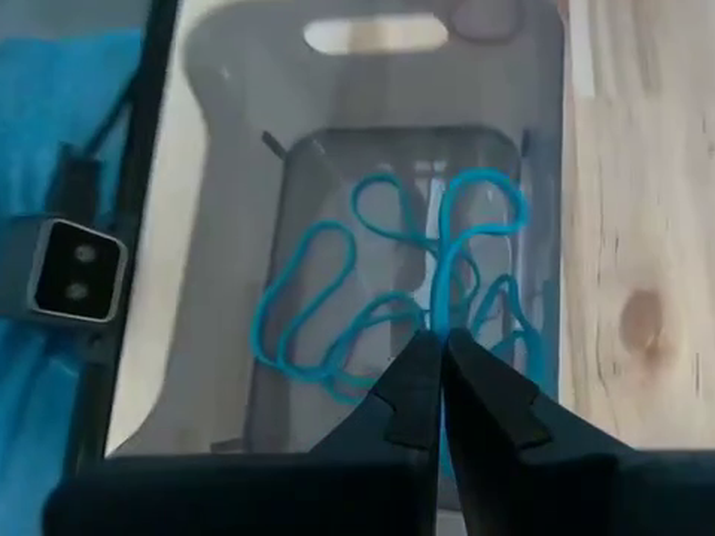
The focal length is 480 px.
1. Measure the straight-line distance from point 231,212 to point 259,116. Give it in millimetres. No need to be exact.
53 mm
2. Which is closest to the camera between point 611,450 and point 231,212?
point 611,450
3. What's the camera depth reading for point 259,116? Give it in millimetres. No need to be exact.
226 mm
4. 500 mm — is point 264,338 closer than that to the camera?
yes
5. depth of point 541,219
Give it in millimetres. No need to be exact.
212 mm
6. Work out how far point 361,246 is from the camera's viewpoint. Give it in millimetres. No need to be exact.
232 mm
7. Not the pixel distance, the real one: how far is point 264,338 from point 611,450? Give it in millimetres. No need to be exact.
193 mm
